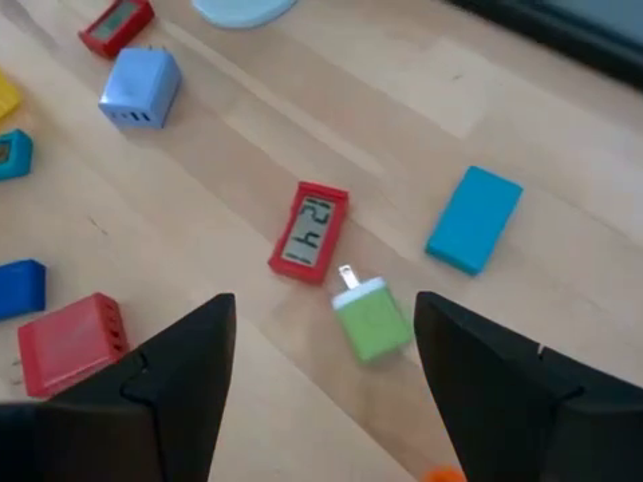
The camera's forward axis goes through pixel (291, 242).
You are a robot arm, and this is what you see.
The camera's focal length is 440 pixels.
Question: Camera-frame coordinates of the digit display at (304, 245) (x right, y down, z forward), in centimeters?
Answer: (1.0, 0.4, 27.6)

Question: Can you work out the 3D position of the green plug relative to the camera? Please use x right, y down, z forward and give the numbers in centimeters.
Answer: (4.0, 3.6, 23.5)

